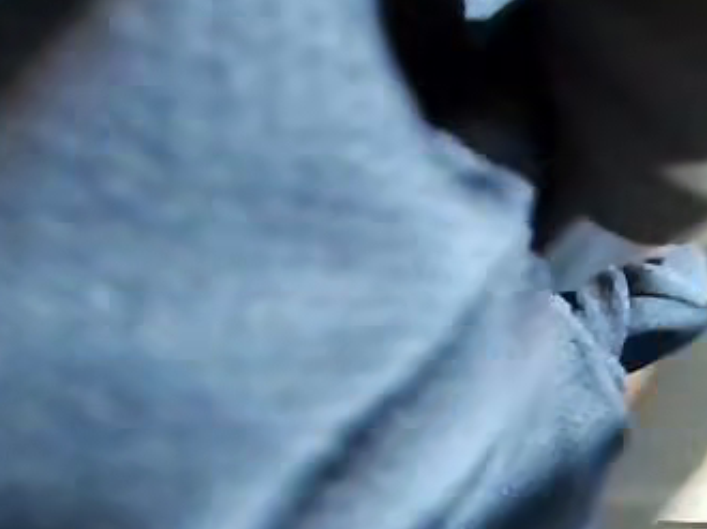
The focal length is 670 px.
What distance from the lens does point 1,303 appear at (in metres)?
0.066

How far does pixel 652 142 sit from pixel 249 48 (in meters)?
0.053

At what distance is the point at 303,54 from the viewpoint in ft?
0.254

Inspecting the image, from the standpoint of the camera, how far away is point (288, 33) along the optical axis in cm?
7.6

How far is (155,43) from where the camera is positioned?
7.0 cm

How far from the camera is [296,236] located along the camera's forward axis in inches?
3.18

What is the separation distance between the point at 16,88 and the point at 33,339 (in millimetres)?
25

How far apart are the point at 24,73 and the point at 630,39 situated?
6.6 centimetres

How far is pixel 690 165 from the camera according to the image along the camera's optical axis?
88 mm

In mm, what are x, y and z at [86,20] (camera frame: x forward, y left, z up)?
(68, 26, 24)

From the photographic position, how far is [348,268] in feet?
0.274

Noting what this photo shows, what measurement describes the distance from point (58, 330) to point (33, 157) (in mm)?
17

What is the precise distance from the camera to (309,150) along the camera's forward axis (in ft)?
0.259

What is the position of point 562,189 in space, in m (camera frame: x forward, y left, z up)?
(0.098, -0.031, 0.011)

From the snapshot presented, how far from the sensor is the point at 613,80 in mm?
85

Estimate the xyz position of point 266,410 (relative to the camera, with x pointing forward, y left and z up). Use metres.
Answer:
(0.078, 0.010, -0.017)

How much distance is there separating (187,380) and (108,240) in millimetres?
17

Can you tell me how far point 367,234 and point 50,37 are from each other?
4.0 cm
